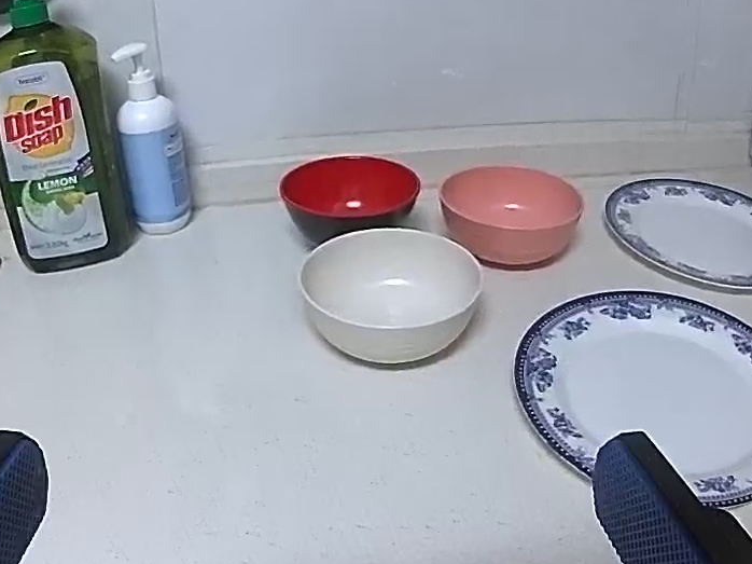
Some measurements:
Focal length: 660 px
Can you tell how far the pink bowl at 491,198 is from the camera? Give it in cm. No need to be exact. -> Roughly 59 cm.
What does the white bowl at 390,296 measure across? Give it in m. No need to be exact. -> The white bowl at 390,296: about 0.12 m.
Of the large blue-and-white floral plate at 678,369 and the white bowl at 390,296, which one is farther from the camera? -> The white bowl is the farther one.
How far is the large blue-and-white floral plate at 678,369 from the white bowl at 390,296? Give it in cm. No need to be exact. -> roughly 22 cm
